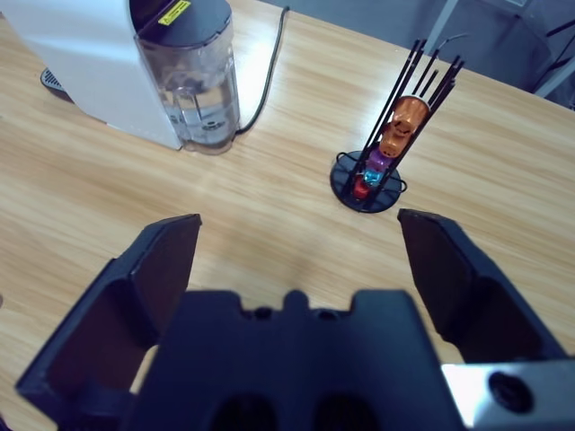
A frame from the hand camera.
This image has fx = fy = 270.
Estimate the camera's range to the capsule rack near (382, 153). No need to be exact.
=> 30cm.
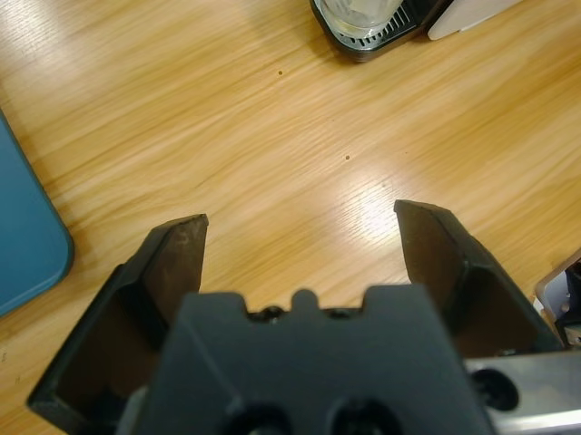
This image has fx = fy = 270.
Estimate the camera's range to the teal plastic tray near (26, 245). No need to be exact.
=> 22cm.
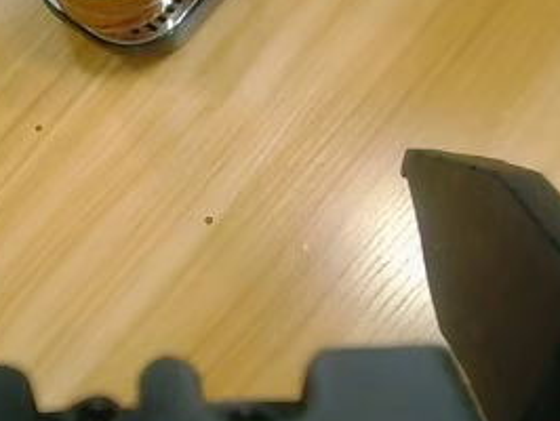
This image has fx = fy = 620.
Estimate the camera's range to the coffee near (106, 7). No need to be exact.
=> 26cm.
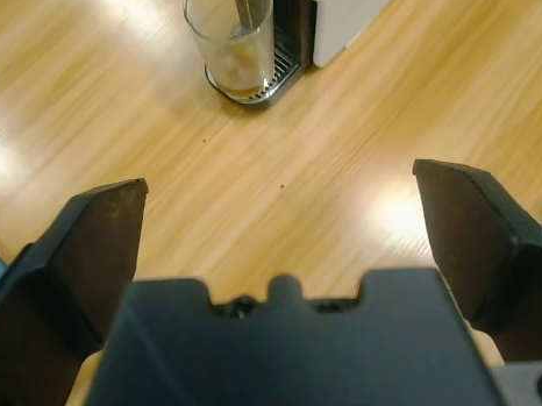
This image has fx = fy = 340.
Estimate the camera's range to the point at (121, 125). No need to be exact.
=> 38cm.
